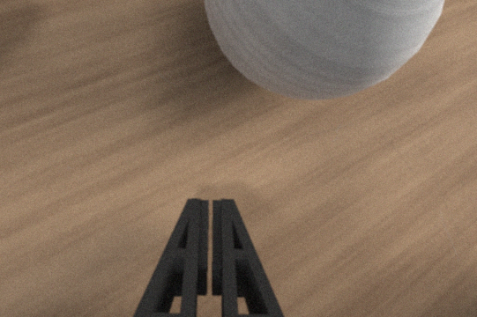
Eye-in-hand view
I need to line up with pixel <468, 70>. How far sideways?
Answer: Right 0.10 meters.
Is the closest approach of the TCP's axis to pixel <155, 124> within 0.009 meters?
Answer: Nope.
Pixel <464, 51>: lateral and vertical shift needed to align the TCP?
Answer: Right 0.10 meters; up 0.02 meters.
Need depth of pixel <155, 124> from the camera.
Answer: 0.10 meters.
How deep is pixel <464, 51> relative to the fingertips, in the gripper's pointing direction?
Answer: 0.07 meters.
